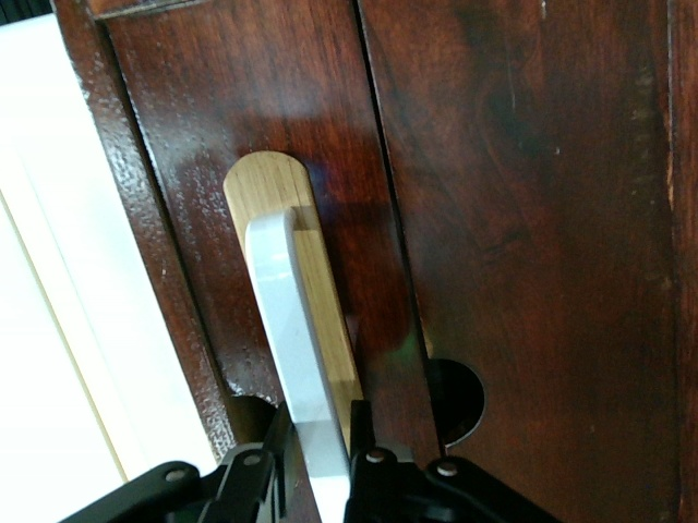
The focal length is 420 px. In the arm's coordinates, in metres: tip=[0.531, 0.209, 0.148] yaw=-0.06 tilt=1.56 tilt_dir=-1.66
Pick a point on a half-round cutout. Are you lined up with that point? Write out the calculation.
Half-round cutout: at (458, 398)
Where the gripper would land if lowered straight down: (337, 399)
Offset right in the image ~ 0.015 m
Offset up in the image ~ -0.009 m
Image right, in the arm's axes = (cos(yaw), sin(yaw)) = (cos(-0.06), sin(-0.06)) = (0.998, -0.060)
Image up, in the arm's axes = (-sin(yaw), cos(yaw)) = (0.060, 0.998)
Move = offset right * image right + offset up * image up = 0.015 * (0.998, -0.060) + (-0.009) * (0.060, 0.998) = (0.014, -0.010) m
Target = tip + move = (0.531, 0.209) + (0.014, -0.010) = (0.545, 0.199) m
Length of the move = sqrt(0.014**2 + (-0.010)**2) = 0.017 m
Lined up (within 0.02 m)? 0.017 < 0.02, so yes
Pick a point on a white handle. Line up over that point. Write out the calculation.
White handle: at (286, 327)
Where the gripper would land if lowered straight down: (337, 399)
Offset right in the image ~ -0.039 m
Offset up in the image ~ 0.029 m
Image right, in the arm's axes = (cos(yaw), sin(yaw)) = (cos(-0.06), sin(-0.06)) = (0.998, -0.060)
Image up, in the arm's axes = (-sin(yaw), cos(yaw)) = (0.060, 0.998)
Move = offset right * image right + offset up * image up = -0.039 * (0.998, -0.060) + 0.029 * (0.060, 0.998) = (-0.037, 0.031) m
Target = tip + move = (0.531, 0.209) + (-0.037, 0.031) = (0.494, 0.240) m
Length of the move = sqrt((-0.037)**2 + 0.031**2) = 0.048 m
Lined up to begin with (within 0.02 m)? 0.048 >= 0.02, so no
